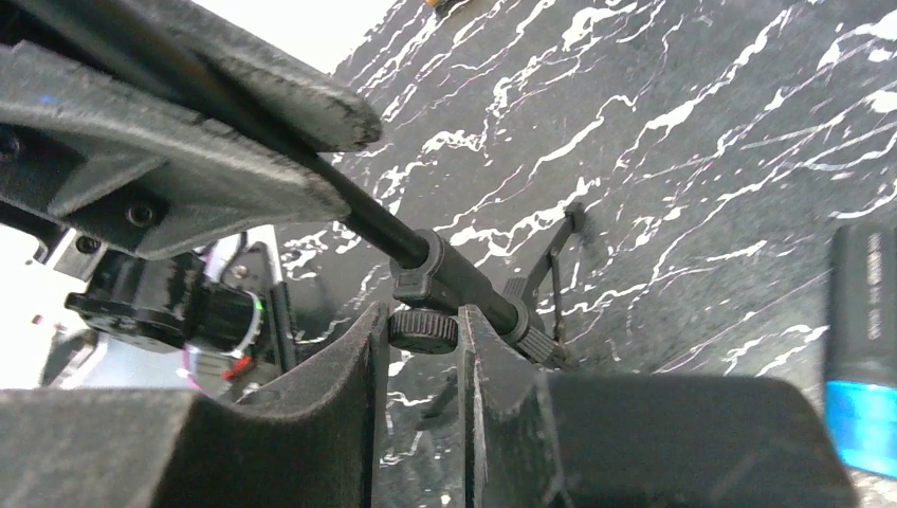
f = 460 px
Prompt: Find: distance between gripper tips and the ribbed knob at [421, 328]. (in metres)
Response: The gap between the jaw tips and the ribbed knob at [421, 328] is about 0.014 metres.

